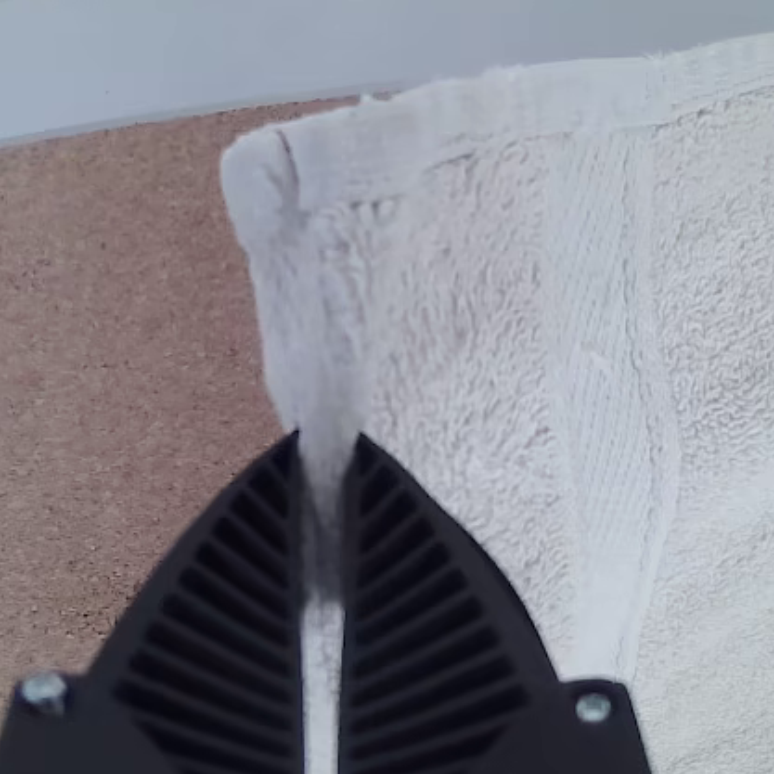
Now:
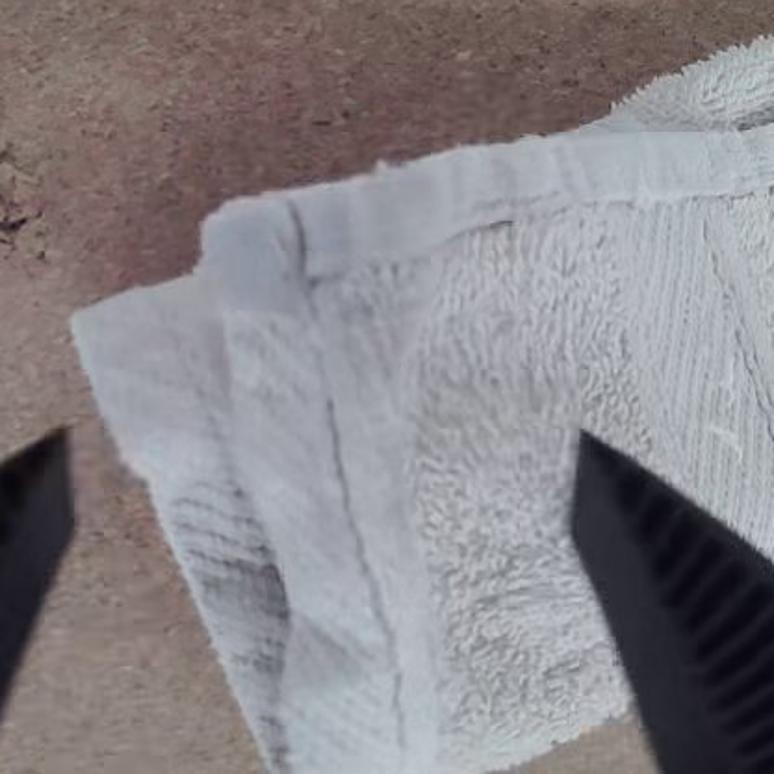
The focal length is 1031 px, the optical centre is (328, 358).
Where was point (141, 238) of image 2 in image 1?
out of view
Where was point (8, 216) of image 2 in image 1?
out of view
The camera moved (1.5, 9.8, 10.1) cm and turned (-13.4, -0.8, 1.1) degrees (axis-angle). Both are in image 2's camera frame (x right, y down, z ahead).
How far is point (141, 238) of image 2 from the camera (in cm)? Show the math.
Same point in image 1: out of view, so can't triangulate
Depth ~ 15.0 cm
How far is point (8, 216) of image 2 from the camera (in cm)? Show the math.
Same point in image 1: out of view, so can't triangulate
Depth ~ 14.8 cm
